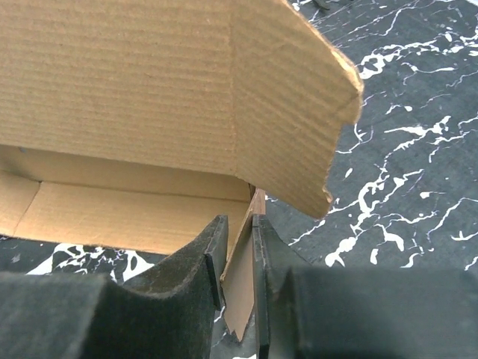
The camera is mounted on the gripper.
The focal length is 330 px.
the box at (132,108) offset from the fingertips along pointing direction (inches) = 0.8
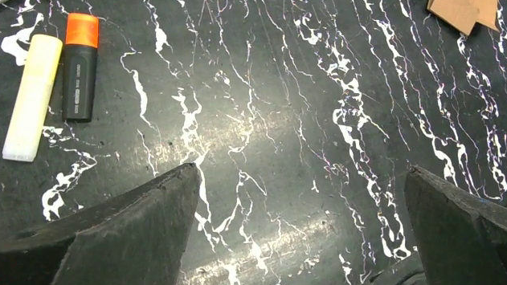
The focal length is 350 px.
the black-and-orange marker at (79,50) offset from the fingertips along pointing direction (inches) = 7.5
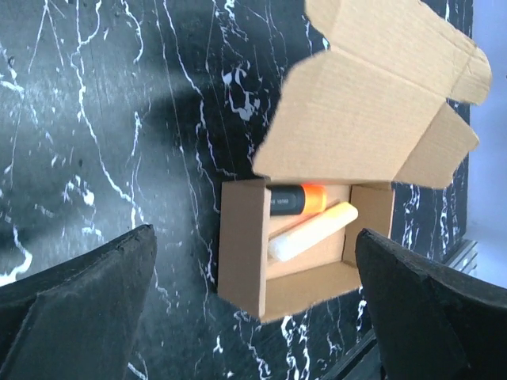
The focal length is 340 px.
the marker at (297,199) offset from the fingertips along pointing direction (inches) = 4.2
